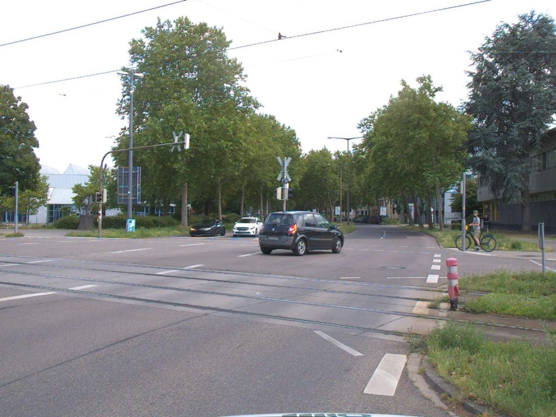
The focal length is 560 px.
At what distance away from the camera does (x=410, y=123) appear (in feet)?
147

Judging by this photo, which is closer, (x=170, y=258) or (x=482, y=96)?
(x=170, y=258)

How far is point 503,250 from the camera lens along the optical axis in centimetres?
2615

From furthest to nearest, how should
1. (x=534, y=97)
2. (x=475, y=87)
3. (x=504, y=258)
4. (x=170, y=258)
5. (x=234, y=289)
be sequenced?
(x=475, y=87)
(x=534, y=97)
(x=504, y=258)
(x=170, y=258)
(x=234, y=289)

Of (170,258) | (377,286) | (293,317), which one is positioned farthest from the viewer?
(170,258)

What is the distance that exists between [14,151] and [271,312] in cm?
4877

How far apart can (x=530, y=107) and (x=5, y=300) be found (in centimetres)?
4428

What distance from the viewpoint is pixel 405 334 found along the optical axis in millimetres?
7079

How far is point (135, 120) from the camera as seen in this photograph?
1931 inches

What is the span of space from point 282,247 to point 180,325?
41.4 feet

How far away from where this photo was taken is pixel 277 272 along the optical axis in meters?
14.9

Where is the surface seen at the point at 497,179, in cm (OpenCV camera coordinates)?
(1947, -248, 4912)

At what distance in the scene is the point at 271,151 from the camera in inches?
2537

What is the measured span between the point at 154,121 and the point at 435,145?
24.3m

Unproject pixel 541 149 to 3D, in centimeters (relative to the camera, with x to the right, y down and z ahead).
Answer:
(2443, -525, 5125)

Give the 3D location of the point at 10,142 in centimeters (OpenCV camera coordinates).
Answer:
(-2504, -584, 5339)

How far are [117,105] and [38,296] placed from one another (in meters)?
45.6

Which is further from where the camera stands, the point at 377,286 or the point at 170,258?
the point at 170,258

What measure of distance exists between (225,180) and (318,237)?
46.3 metres

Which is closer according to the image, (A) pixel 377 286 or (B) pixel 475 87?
(A) pixel 377 286

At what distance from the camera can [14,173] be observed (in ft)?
172

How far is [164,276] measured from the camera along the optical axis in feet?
45.7

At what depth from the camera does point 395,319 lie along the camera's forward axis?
26.9ft
